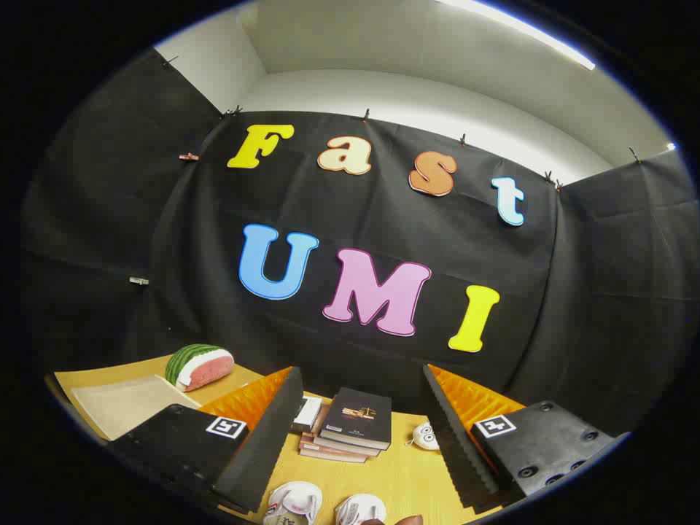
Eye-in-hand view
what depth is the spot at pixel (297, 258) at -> About 95.0cm.
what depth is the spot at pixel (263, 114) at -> About 110.8cm.
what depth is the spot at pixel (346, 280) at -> About 91.7cm.
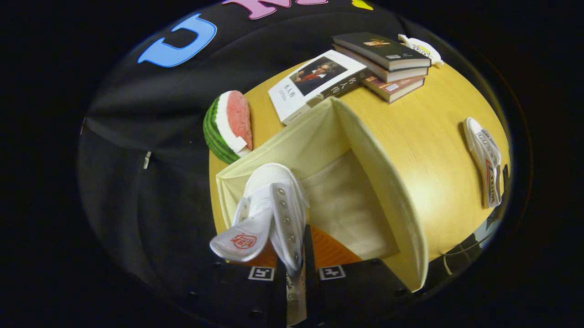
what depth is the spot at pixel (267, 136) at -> About 40.7cm.
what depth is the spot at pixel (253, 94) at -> About 49.6cm.
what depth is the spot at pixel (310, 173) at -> About 30.0cm.
